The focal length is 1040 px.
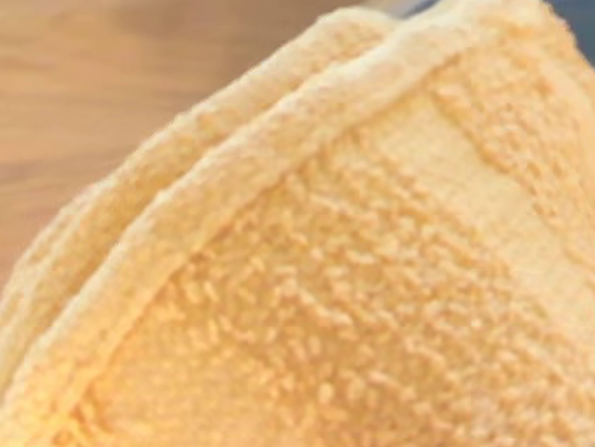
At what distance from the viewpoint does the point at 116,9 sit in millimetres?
378

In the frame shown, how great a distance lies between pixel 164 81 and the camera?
1.233 ft

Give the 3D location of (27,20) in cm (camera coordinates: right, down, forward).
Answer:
(-9.6, -7.2, 38.0)

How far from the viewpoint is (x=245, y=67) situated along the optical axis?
0.373 meters

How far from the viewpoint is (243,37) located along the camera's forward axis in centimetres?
37.4

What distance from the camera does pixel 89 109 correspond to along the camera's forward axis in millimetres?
377

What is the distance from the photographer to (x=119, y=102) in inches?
14.83

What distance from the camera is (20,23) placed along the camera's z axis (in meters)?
0.380

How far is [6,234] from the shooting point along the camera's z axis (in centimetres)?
37.8

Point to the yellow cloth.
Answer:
[447, 360]
